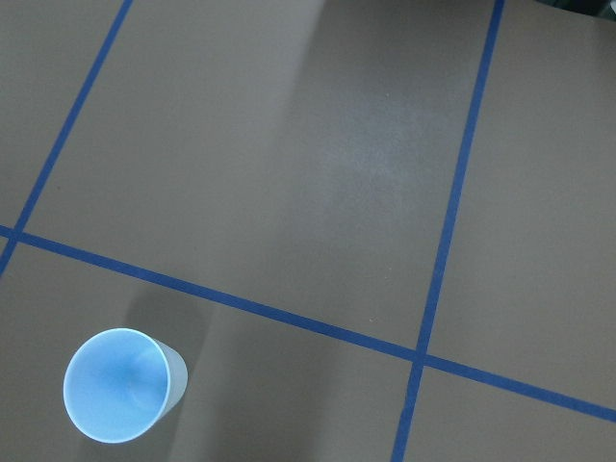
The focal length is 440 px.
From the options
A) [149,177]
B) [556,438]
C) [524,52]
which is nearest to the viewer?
[556,438]

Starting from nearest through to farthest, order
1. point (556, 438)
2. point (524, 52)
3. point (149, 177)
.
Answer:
point (556, 438)
point (149, 177)
point (524, 52)

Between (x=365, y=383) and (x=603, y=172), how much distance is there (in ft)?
1.028

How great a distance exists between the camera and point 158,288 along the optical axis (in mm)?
417

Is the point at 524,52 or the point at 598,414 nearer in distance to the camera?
the point at 598,414

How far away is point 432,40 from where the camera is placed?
1.581ft

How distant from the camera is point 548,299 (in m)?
0.408

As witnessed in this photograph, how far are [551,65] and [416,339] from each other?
0.325 metres

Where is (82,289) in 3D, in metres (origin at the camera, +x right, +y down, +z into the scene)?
(-0.213, 0.056, 0.418)

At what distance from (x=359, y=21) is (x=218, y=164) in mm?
223

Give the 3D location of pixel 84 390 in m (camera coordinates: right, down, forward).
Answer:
(-0.167, 0.120, 0.331)

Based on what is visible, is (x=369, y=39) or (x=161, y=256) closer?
(x=161, y=256)

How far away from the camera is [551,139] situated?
45.0cm

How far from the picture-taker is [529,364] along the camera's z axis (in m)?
0.394

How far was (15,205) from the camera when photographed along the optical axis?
44.0cm

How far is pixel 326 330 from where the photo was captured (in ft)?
1.327

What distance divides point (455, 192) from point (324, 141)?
0.457ft

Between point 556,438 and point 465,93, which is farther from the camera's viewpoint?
point 465,93

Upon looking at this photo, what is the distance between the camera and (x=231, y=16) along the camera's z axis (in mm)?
494

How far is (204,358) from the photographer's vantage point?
40.0cm

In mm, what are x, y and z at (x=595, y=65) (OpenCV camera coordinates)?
(306, -174, 471)

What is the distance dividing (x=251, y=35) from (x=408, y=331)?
1.157 ft

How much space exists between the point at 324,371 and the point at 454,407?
117 mm
